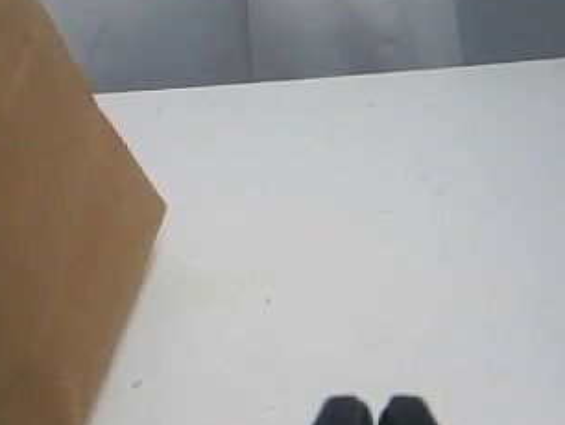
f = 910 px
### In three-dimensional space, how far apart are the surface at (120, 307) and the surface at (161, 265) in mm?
About 62 millimeters.

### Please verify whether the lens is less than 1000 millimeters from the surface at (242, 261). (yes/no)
Yes.

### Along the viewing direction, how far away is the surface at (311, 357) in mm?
About 421 millimeters.

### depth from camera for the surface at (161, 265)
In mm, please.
About 504 millimeters.

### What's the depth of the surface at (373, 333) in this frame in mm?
About 431 millimeters.

